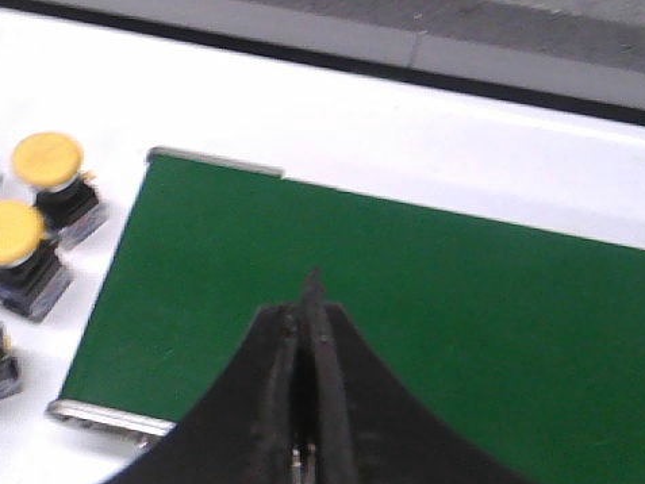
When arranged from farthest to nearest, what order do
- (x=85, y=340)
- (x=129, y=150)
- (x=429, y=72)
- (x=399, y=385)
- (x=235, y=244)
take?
(x=429, y=72), (x=129, y=150), (x=235, y=244), (x=85, y=340), (x=399, y=385)

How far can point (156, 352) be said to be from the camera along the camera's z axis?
1.046 ft

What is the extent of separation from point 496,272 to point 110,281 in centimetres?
20.3

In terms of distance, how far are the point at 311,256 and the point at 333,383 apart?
27.0cm

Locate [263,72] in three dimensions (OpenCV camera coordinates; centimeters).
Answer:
(-4.6, -13.2, 50.9)

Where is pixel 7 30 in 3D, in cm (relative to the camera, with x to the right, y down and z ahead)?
(-24.7, -16.6, 50.4)

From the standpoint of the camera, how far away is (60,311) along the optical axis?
0.391m

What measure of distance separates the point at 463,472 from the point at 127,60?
492 mm

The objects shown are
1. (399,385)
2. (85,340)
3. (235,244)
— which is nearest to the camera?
(399,385)

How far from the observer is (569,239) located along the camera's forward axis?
379 millimetres

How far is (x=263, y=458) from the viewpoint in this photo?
0.068 meters

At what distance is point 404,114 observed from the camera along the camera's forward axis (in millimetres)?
503

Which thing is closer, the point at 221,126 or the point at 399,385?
the point at 399,385

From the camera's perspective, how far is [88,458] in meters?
0.355

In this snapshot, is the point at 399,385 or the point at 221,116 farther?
the point at 221,116

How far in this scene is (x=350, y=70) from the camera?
52.6cm

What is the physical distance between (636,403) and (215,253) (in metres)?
0.220

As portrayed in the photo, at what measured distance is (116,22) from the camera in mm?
521

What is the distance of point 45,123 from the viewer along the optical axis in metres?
0.459

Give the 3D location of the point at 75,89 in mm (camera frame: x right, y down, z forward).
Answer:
(-183, -112, 478)

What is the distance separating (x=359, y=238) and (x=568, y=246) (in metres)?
0.117

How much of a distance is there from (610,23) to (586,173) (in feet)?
0.352

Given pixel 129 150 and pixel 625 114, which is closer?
pixel 129 150
